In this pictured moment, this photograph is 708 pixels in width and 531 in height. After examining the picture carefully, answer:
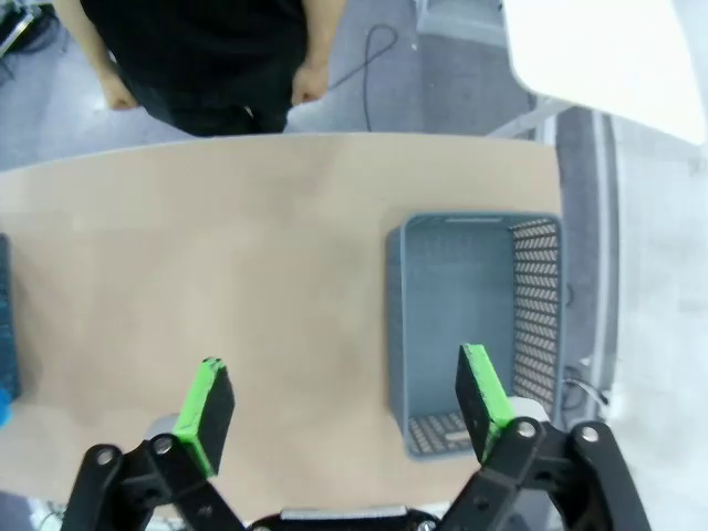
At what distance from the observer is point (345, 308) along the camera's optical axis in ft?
1.84

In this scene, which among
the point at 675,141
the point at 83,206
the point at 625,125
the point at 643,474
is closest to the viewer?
the point at 83,206

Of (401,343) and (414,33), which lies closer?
(401,343)

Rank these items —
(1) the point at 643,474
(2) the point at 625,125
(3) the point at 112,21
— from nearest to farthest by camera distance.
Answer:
(3) the point at 112,21 < (1) the point at 643,474 < (2) the point at 625,125

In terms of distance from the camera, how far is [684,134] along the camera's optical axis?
65.2 cm

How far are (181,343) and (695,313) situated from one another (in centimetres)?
163.5

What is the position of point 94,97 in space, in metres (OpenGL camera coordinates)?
(-1.032, 0.717, -1.250)

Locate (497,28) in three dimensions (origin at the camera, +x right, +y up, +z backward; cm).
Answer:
(58.4, 101.6, -134.3)

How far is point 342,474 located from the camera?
1.889 feet

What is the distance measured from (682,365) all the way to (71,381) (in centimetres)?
185.7

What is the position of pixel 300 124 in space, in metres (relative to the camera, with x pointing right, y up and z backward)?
(-0.197, 0.565, -1.401)

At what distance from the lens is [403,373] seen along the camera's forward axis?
1.500ft

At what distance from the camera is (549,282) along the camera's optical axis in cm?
49.9

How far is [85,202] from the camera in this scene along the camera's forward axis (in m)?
0.50

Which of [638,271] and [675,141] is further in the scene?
[638,271]

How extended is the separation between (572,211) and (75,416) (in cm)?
186.9

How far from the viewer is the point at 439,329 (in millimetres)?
581

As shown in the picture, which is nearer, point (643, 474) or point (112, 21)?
point (112, 21)

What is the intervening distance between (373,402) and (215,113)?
56.7 centimetres

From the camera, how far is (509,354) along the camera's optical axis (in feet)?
1.96

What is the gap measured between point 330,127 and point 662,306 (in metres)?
1.51

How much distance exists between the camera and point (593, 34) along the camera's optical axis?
60.6cm

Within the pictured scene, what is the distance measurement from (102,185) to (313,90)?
1.231 ft
